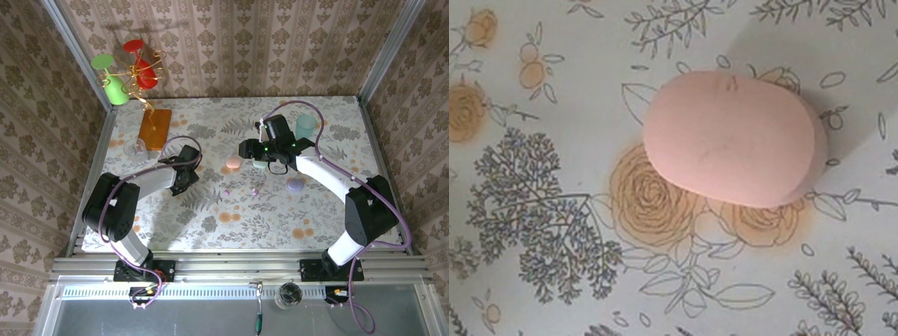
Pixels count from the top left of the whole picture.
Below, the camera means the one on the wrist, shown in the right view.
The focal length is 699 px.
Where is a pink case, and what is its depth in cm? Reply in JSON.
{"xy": [729, 139], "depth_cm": 22.0}
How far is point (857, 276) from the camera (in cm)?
21.9
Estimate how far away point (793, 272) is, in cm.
22.9
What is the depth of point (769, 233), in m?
0.235
